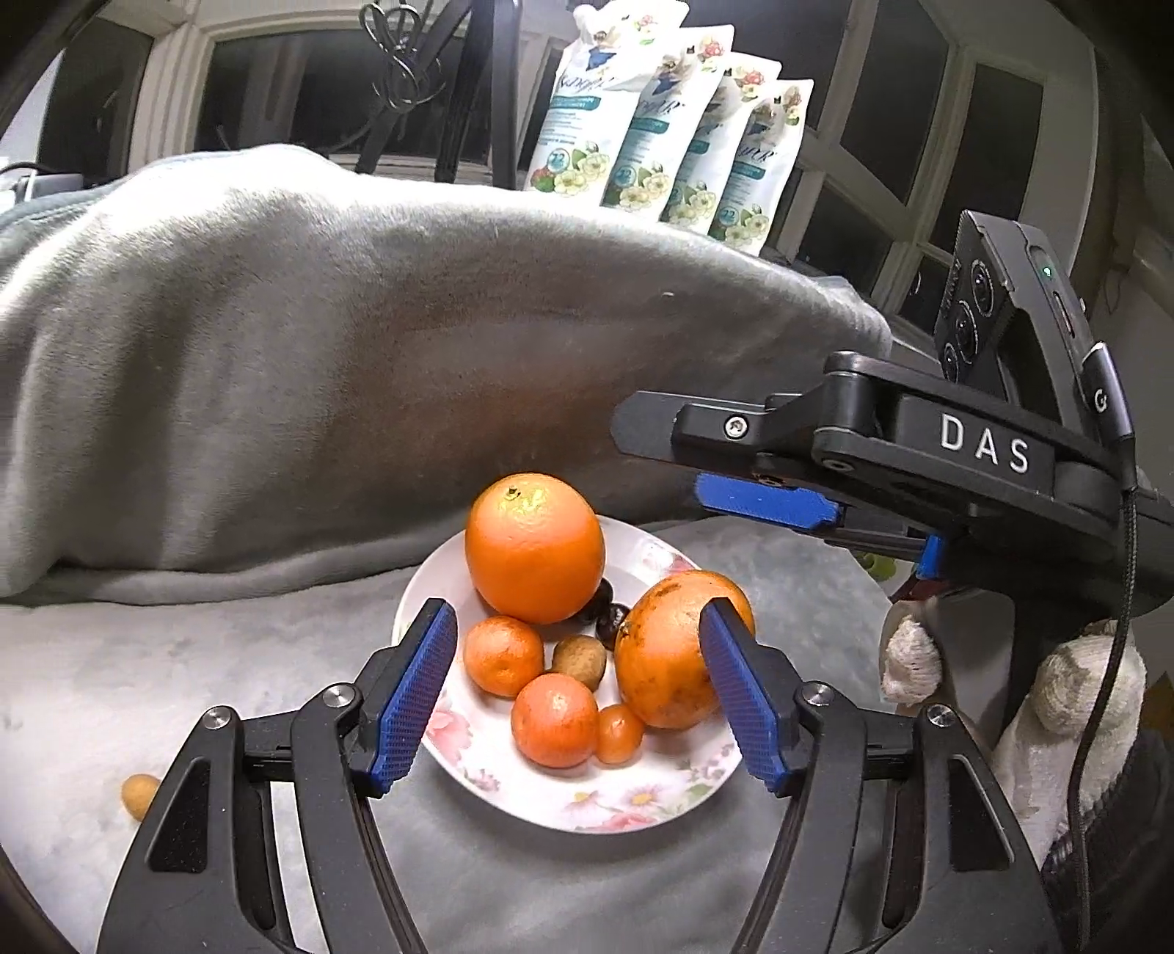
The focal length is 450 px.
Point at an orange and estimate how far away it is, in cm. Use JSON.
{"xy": [532, 534], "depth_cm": 17.9}
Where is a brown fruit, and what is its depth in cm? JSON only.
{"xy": [662, 677], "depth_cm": 16.3}
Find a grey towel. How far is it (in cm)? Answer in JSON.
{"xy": [271, 365], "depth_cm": 14.0}
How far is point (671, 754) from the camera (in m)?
0.18
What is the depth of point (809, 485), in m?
0.09
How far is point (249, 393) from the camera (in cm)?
14.3
